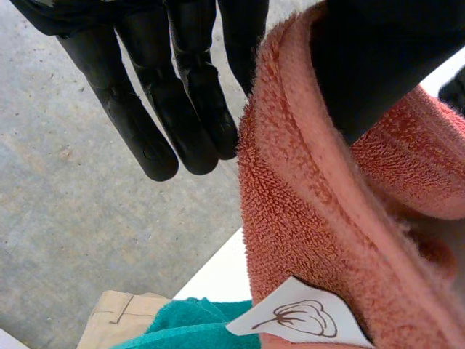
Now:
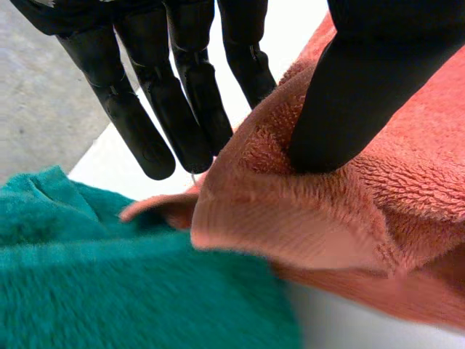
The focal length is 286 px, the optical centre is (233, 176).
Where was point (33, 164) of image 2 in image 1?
[178, 262]
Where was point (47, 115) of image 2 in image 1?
[194, 228]
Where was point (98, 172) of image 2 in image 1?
[223, 278]
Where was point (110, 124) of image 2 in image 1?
[231, 237]
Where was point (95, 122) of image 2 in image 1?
[222, 235]
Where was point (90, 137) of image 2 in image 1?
[217, 245]
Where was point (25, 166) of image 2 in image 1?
[174, 262]
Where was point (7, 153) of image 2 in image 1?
[166, 252]
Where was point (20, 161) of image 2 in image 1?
[171, 259]
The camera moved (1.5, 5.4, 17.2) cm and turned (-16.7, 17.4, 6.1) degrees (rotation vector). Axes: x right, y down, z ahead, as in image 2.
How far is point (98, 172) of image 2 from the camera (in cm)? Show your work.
In image 1: (223, 278)
Lens distortion: small
Without the rotation = (223, 278) rotated by (16.7, -17.4, -6.1) degrees = (142, 198)
Parallax in x = 142 − 98 = 44 px
Pixels from centre = 142 − 233 = -91 px
Depth = (focal length × move right − pixels from centre × move ahead) ÷ parallax = (286 × 1.5 − (-91) × 17.2) ÷ 44 = (429 − (-1565.2)) ÷ 44 = 1994.2 ÷ 44 = 45.3 cm
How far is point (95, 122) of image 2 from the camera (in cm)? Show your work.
In image 1: (222, 235)
Lens distortion: small
Without the rotation = (222, 235) rotated by (16.7, -17.4, -6.1) degrees = (134, 157)
Parallax in x = 134 − 95 = 39 px
Pixels from centre = 134 − 233 = -99 px
Depth = (focal length × move right − pixels from centre × move ahead) ÷ parallax = (286 × 1.5 − (-99) × 17.2) ÷ 39 = (429 − (-1702.8)) ÷ 39 = 2131.8 ÷ 39 = 54.7 cm
